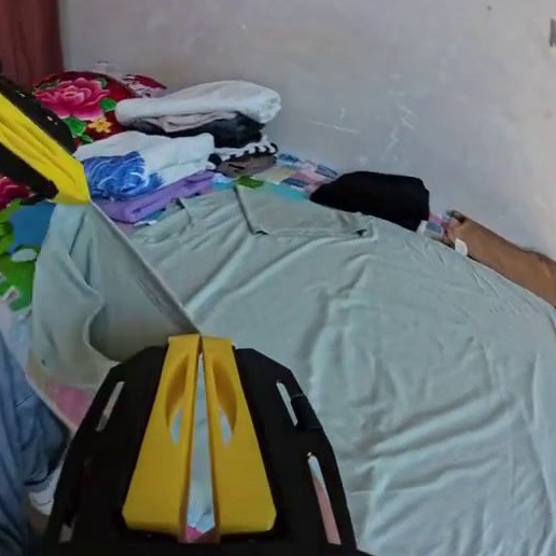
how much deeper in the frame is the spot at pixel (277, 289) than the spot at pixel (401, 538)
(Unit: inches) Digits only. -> 12.6
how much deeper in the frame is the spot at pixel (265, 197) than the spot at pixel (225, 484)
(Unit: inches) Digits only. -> 33.8
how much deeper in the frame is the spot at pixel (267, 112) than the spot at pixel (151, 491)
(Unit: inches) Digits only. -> 37.2
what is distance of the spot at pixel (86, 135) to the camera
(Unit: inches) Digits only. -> 37.2
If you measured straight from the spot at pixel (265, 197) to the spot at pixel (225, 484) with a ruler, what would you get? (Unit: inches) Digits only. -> 35.7
